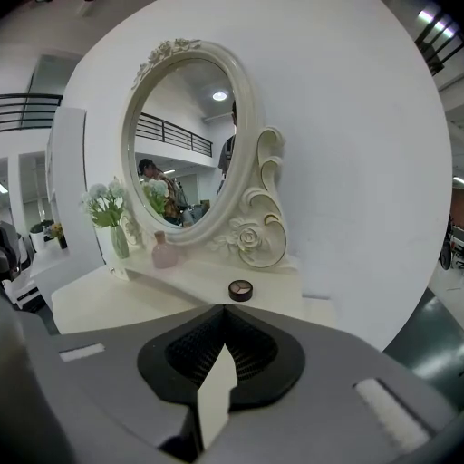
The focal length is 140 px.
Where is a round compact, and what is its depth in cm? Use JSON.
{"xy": [240, 290], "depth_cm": 25.7}
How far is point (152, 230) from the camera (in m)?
0.45
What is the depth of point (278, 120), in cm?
23.0
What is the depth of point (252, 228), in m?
0.30
